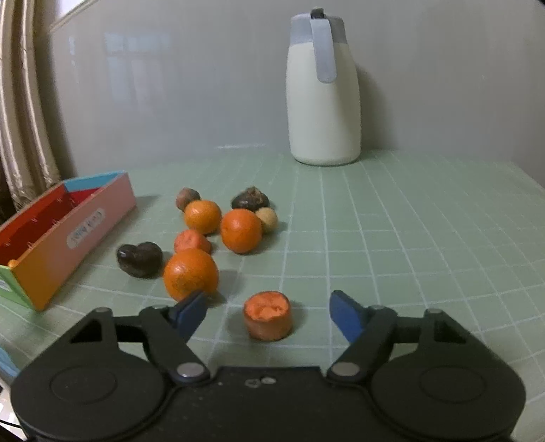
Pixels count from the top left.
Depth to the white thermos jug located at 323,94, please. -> Estimated at 36.3 centimetres.
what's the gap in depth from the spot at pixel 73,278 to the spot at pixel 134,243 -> My estimate is 5.2 centimetres.
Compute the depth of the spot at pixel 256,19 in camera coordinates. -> About 42.3 centimetres.
